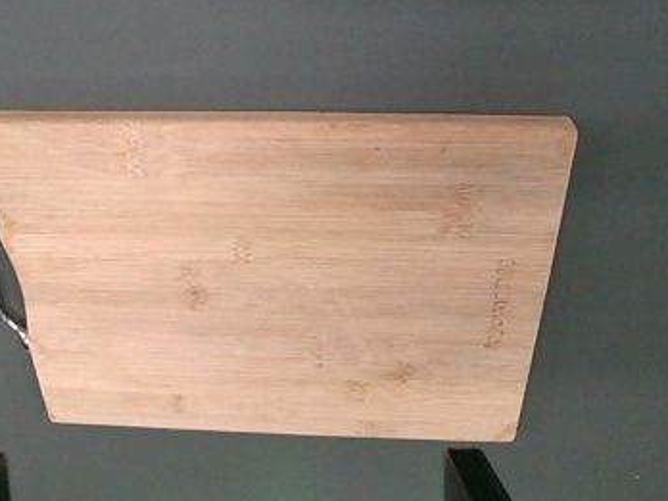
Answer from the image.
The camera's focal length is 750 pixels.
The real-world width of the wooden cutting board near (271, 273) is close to 12.8 inches.
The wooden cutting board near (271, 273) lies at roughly 17.7 inches from the camera.
